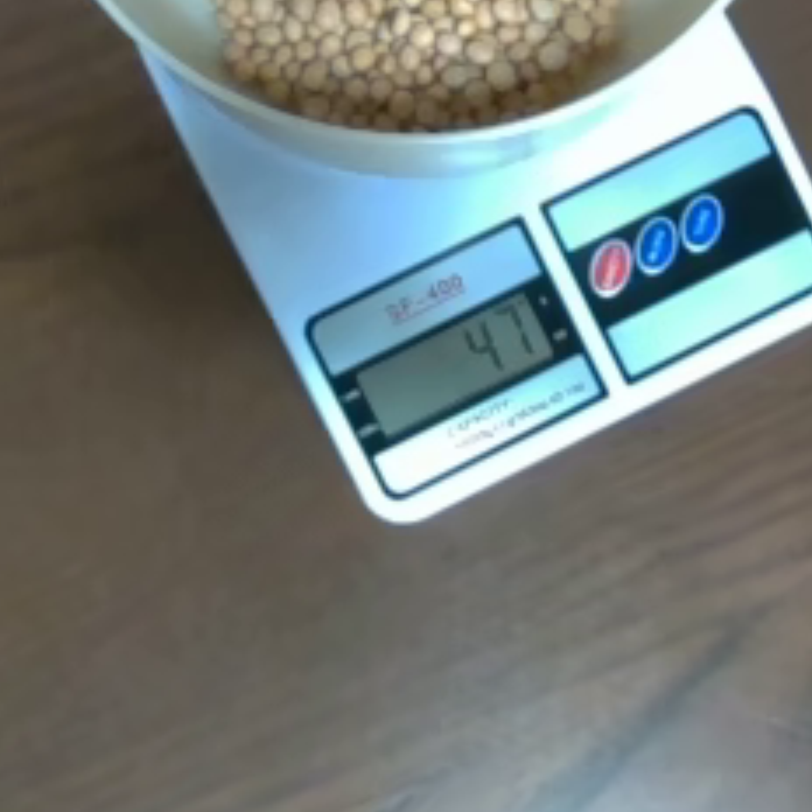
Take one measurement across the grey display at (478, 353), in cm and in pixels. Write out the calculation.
Physical size ≈ 5.2 cm
Edge pixels: (371, 407), (540, 323)
Size in the image = √((540 - 371)² + (407 - 323)²) = 189 px
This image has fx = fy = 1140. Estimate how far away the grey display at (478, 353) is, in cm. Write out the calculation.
Depth = focal length × physical size / size in the image = 1140 × 5.2 / 189 = 31.4 cm
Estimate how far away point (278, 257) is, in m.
0.311
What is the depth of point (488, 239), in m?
0.313
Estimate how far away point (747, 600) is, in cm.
32.5
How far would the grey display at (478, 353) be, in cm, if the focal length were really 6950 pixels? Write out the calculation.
Depth = focal length × physical size / size in the image = 6950 × 5.2 / 189 = 191.2 cm
